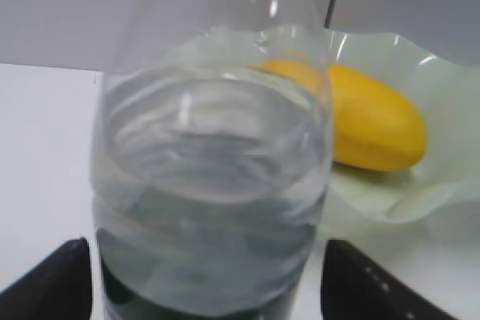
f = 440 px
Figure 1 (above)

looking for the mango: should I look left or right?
right
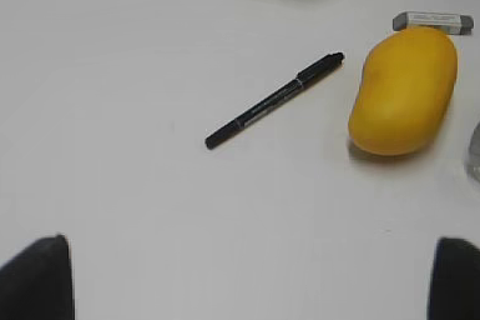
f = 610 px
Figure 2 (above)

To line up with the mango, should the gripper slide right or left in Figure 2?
right
